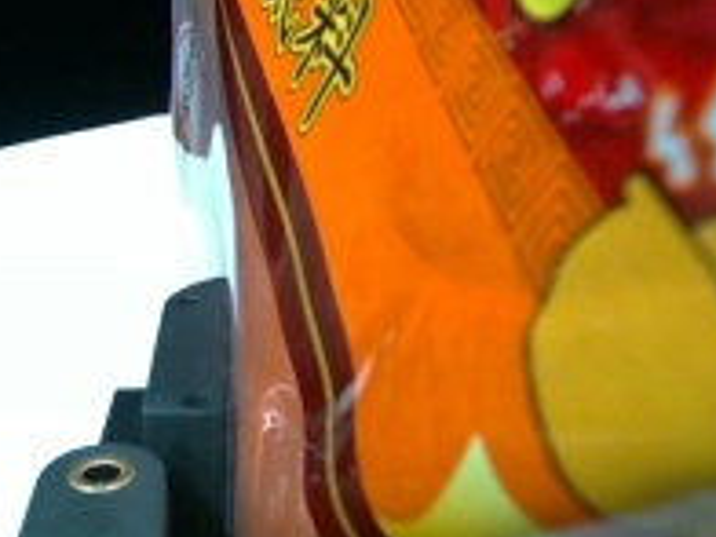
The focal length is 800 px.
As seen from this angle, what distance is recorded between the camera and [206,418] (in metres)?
0.087

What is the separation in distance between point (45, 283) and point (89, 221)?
56mm

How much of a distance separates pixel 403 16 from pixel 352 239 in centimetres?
1.8

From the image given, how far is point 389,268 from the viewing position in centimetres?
6.4

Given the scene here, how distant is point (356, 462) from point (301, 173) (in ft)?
0.092

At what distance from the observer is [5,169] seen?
498mm

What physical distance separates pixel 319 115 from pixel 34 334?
1.179 ft

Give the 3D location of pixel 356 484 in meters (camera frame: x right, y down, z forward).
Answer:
(0.000, 0.017, 0.063)

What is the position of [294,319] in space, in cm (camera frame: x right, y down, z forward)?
(-0.6, 0.5, 7.5)

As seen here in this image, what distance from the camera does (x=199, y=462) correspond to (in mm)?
87

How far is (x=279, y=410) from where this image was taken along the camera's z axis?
3.00 inches

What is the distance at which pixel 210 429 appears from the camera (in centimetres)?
8.7

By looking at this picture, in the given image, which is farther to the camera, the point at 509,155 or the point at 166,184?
the point at 166,184

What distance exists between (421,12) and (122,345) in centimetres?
35.1

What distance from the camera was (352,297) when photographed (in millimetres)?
67

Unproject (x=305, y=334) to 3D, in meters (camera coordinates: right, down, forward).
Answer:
(-0.005, 0.006, 0.073)

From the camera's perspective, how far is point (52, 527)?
0.217 feet

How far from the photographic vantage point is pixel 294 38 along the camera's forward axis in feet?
0.261

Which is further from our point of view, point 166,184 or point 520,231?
point 166,184
